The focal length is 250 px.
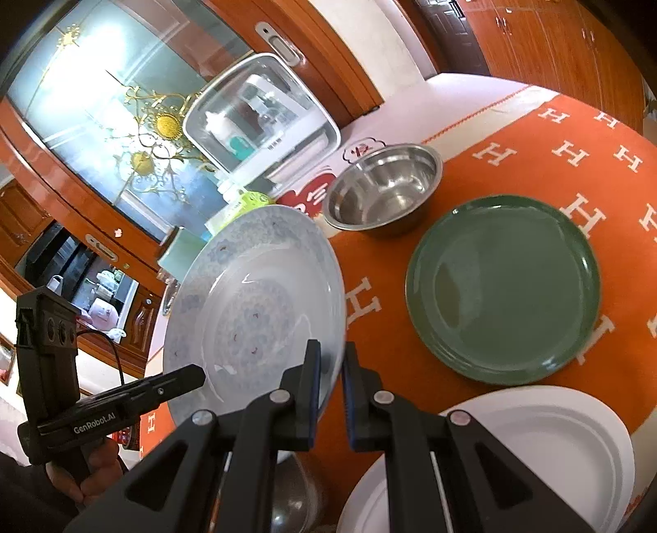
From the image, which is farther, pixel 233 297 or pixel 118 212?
pixel 118 212

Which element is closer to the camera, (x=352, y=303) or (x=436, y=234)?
(x=436, y=234)

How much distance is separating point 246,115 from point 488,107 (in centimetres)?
47.9

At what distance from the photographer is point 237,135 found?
444 mm

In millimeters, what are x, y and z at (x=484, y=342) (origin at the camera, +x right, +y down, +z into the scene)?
(116, 45, 158)

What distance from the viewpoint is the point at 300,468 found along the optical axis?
0.138 metres

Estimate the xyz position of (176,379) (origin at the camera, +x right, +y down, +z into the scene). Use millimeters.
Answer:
(-111, 70, 147)

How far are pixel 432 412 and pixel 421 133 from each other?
41.9 cm

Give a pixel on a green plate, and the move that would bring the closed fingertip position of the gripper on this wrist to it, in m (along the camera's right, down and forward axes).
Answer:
[503, 287], offset (0.140, -0.032, 0.039)

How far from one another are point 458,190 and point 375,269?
0.461 ft

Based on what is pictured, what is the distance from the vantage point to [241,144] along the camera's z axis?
459mm

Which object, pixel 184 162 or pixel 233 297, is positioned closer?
pixel 233 297

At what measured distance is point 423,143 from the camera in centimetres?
34.2

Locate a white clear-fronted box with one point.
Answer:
(263, 119)

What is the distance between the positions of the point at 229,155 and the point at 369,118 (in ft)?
1.143

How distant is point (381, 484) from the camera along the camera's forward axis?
13.1 cm

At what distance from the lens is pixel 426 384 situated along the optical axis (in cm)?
17.6

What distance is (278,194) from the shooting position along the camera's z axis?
1.752 ft

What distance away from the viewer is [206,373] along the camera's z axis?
0.568 ft
